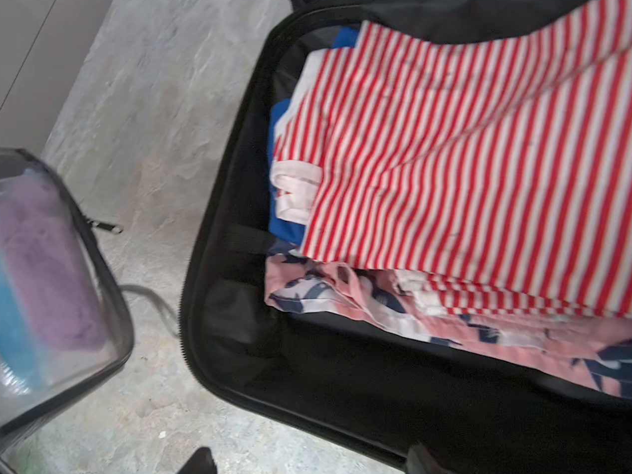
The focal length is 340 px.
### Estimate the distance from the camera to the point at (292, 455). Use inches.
Around 12.1 in.

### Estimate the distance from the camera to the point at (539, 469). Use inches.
Around 8.6 in.

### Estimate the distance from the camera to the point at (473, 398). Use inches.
Around 10.6 in.

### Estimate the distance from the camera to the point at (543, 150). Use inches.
Around 8.8 in.

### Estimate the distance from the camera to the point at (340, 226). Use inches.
Around 11.3 in.

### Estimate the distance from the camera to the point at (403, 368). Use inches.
Around 11.4 in.

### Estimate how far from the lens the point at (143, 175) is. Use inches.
Around 19.0 in.

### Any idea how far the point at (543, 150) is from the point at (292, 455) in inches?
Around 12.2 in.

